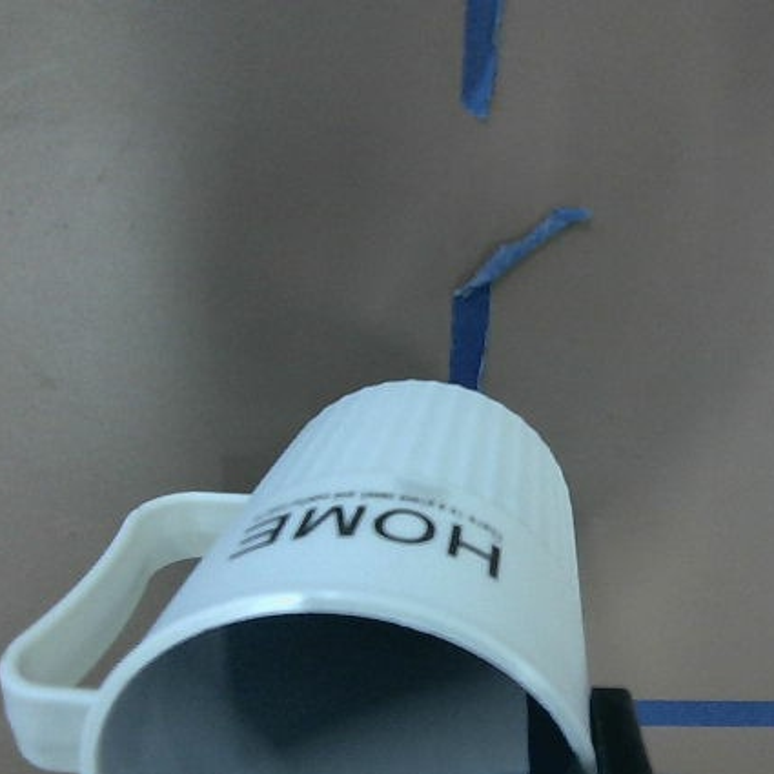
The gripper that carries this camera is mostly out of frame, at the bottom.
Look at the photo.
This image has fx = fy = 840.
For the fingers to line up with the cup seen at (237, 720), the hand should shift 6.7 centimetres to the left.
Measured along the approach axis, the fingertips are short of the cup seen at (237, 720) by 0.9 centimetres.
